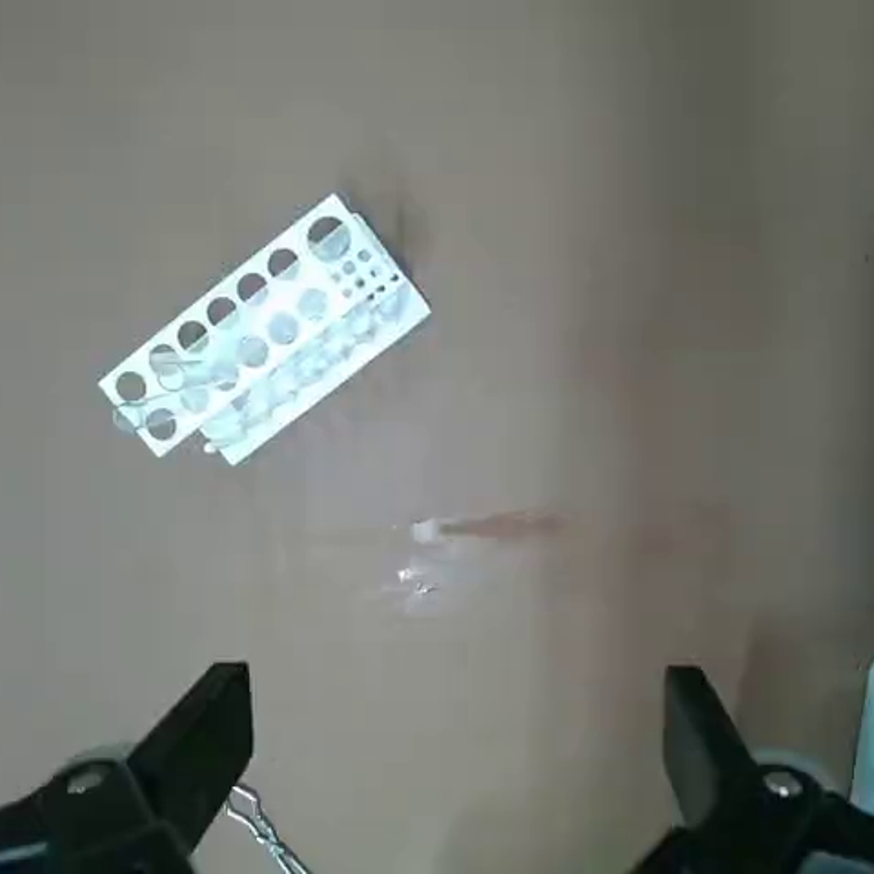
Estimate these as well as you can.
Before approaching the white rack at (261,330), how far must I move horizontally and vertically to be lined up in m? Roughly is fine.
Answer:
Left 0.17m, up 0.09m
How far in front of the end effector tip, along its axis, is the white rack in m? Roughly is fine.
Answer:
Approx. 0.36m
